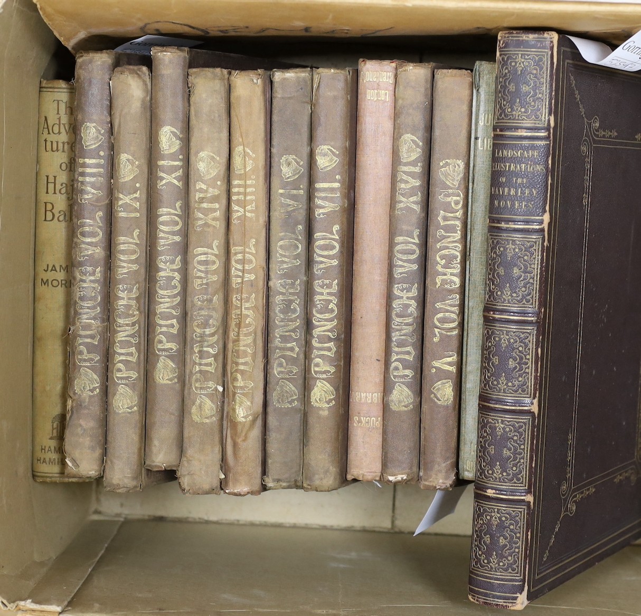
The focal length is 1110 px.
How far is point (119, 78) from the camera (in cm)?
72.2
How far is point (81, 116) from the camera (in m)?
0.731
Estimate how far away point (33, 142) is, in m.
0.758
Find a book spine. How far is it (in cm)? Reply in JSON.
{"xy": [514, 319], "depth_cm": 68.2}
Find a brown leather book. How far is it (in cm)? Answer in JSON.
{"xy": [90, 266], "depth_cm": 73.8}
